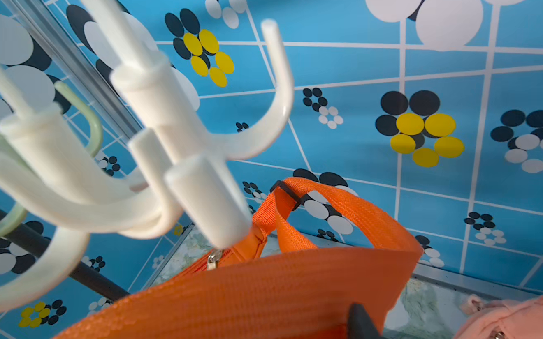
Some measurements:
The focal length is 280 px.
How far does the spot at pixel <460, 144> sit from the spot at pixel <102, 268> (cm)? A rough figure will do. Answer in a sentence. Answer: In the real scene, the spot at pixel <102, 268> and the spot at pixel <460, 144> are separated by 77cm, point to point.
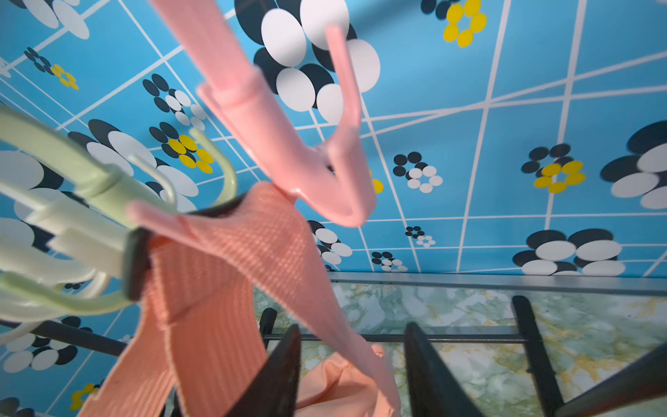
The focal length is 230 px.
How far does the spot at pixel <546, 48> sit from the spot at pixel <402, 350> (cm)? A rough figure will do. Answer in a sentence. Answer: In the real scene, the spot at pixel <402, 350> and the spot at pixel <546, 48> are separated by 47cm, point to point.
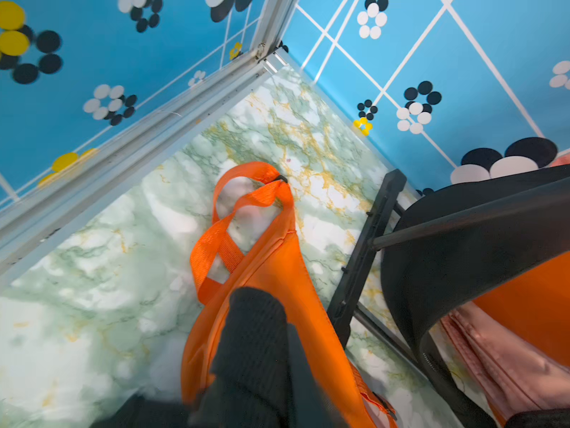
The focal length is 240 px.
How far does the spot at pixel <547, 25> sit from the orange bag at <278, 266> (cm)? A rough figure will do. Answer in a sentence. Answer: In the real scene, the orange bag at <278, 266> and the spot at pixel <547, 25> are separated by 40cm, point to point.
